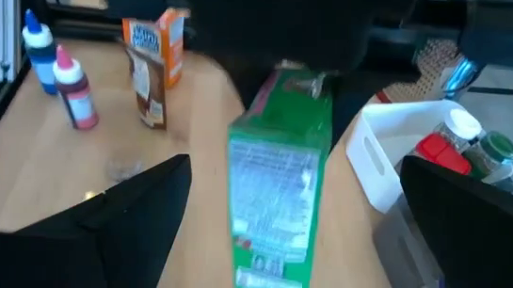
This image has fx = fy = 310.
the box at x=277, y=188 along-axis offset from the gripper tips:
0.013 meters
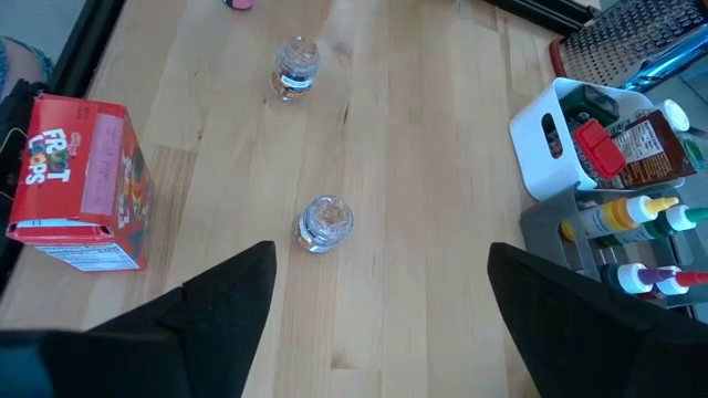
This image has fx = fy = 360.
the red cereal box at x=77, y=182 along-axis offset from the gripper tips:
0.066 meters
